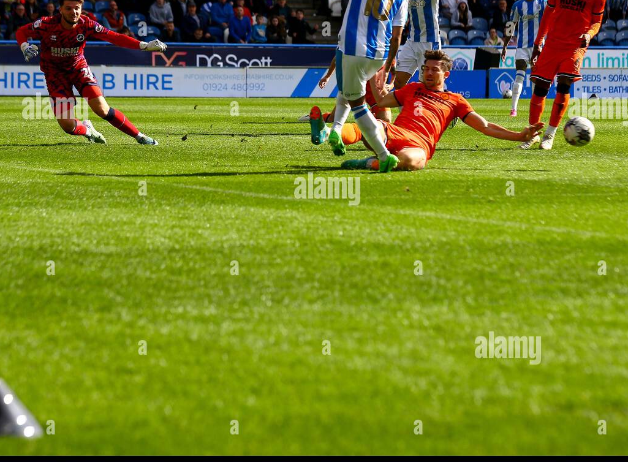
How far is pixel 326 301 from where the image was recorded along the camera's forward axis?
4532 millimetres

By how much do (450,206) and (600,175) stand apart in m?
2.75

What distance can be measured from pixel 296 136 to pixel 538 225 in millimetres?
7603

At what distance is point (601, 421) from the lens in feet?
10.2

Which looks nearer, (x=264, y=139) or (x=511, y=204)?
(x=511, y=204)

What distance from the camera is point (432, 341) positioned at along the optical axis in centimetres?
392

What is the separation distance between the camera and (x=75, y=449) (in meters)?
2.94

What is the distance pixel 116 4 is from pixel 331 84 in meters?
6.14

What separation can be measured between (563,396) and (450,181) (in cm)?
561

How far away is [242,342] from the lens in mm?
3924

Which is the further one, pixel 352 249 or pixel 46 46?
pixel 46 46

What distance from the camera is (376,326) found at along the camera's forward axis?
13.6 feet

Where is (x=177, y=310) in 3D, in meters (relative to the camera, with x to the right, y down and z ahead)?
(-0.58, 0.34, 4.39)

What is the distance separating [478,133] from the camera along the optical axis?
15708mm

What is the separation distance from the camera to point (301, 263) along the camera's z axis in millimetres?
5336

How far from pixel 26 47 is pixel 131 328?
26.9ft

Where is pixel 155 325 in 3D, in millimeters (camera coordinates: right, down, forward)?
(-638, 382, 4143)

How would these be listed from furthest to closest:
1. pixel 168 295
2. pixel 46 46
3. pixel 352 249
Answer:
pixel 46 46 > pixel 352 249 > pixel 168 295

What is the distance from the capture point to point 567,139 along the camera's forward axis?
11.5m

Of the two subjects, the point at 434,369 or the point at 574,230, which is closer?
the point at 434,369

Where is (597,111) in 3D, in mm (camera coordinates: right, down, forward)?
(6324, -2670, 22700)

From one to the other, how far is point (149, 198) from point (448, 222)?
2.40 m

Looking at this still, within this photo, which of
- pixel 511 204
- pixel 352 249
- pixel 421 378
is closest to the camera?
pixel 421 378
